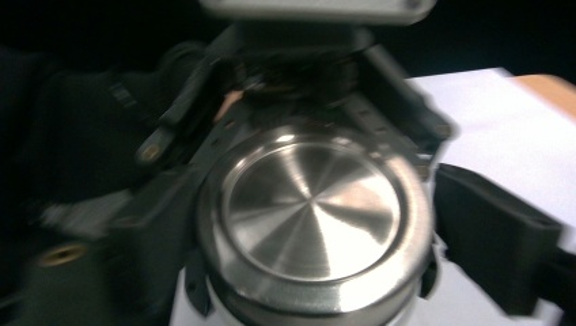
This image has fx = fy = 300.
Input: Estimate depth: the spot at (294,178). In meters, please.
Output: 0.08 meters
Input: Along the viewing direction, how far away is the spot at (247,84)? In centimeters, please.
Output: 12 centimeters
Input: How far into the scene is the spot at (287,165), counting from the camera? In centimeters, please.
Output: 9 centimeters
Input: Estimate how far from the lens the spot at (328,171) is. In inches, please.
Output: 3 inches
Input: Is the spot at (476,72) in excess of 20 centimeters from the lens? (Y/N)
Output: Y
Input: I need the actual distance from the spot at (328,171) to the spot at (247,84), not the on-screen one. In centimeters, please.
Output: 6 centimeters
